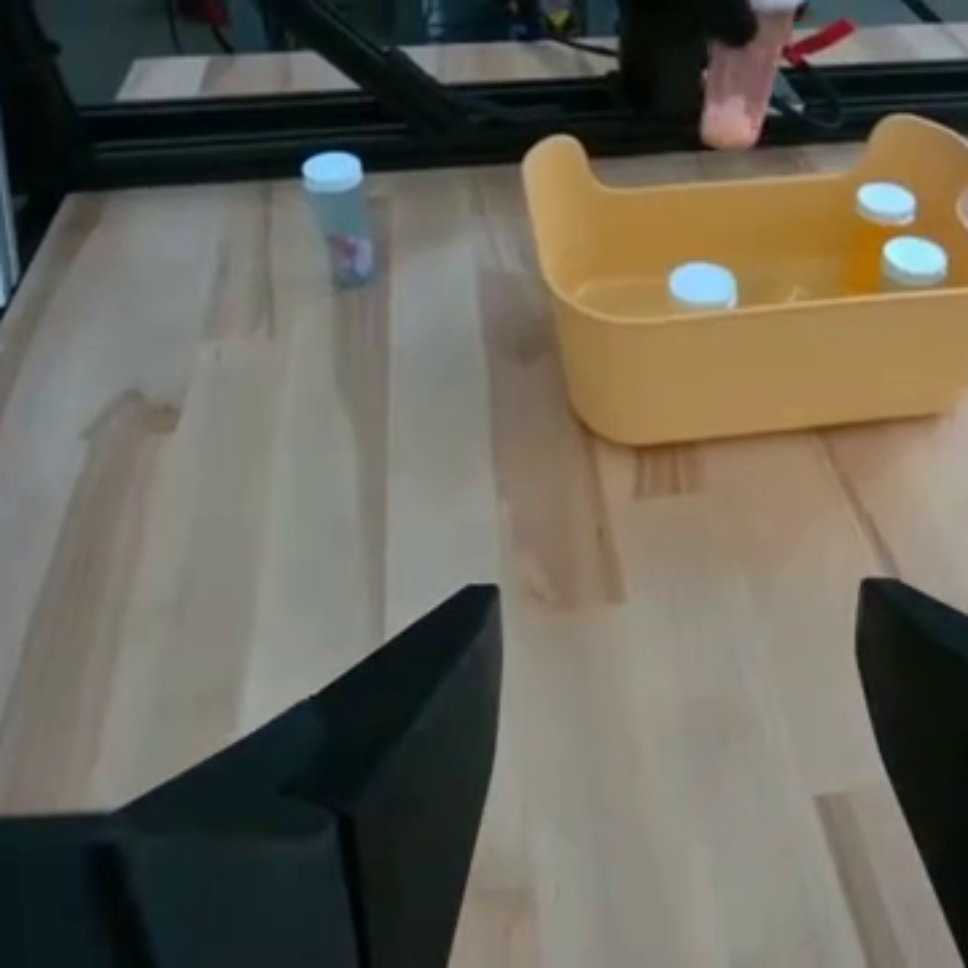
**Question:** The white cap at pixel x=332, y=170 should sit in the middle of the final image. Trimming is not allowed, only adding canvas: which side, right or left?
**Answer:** Left.

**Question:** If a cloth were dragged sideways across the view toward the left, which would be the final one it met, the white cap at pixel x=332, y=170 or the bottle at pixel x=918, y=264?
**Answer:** The white cap.

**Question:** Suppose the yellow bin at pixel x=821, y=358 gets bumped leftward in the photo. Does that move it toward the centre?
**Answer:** Yes.

